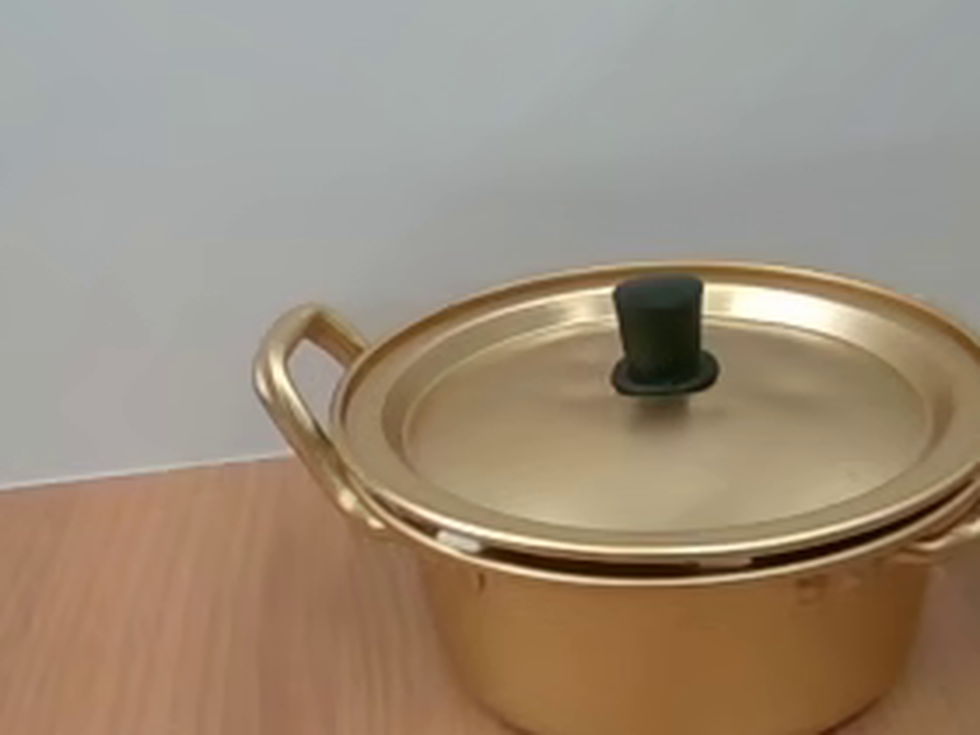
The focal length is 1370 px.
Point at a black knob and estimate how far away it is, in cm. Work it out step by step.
Position in the image: (659, 309)
Edge pixels: (665, 274), (665, 393)
Apparent span = 393 − 274 = 119 px
Physical span ≈ 2.9 cm
Depth = focal length × physical span / apparent span = 1370 × 2.9 / 119 = 33.4 cm
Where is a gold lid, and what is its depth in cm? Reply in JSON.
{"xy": [519, 428], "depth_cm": 33.8}
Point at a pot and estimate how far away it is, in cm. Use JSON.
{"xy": [677, 498], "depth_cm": 30.1}
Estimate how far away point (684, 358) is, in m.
0.34
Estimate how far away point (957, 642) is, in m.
0.36
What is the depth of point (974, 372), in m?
0.33
